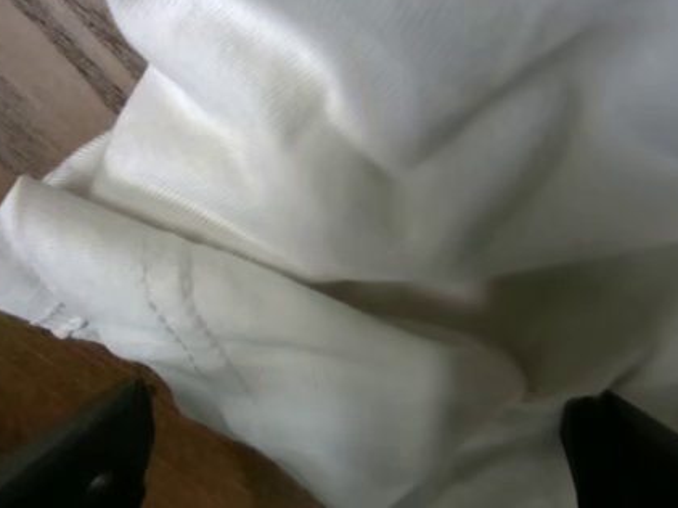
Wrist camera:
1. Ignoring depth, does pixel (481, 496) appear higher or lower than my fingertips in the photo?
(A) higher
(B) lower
B
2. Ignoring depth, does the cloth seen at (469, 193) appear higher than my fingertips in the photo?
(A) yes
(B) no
A
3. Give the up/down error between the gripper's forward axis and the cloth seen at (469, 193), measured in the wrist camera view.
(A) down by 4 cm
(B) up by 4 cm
B
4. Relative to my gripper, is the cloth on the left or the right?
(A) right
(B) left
A
